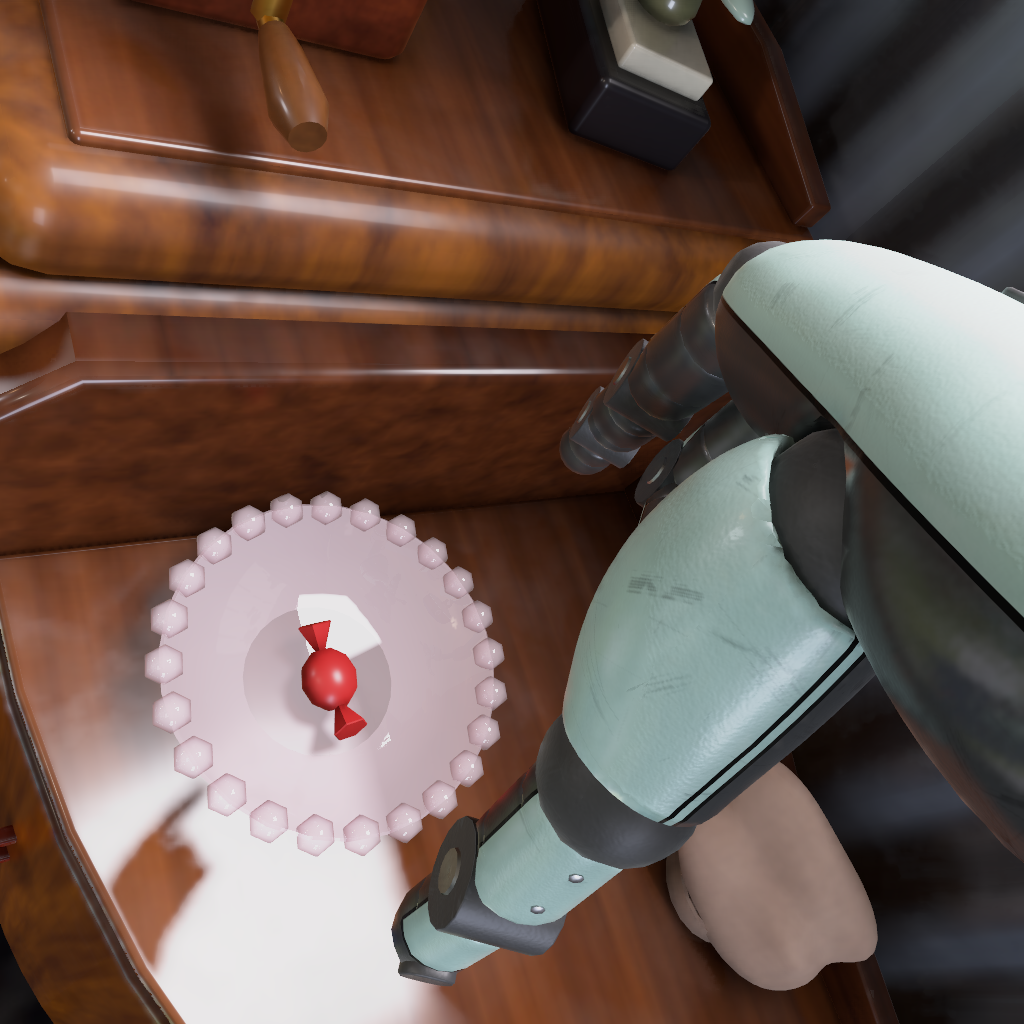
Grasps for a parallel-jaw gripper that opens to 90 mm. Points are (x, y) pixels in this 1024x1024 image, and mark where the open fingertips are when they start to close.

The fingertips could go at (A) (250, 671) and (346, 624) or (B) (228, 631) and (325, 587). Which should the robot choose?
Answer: A

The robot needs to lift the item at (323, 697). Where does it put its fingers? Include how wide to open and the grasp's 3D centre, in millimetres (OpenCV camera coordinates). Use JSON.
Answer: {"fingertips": [[280, 714], [360, 663]], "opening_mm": 45, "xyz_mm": [-86, 79, 390]}

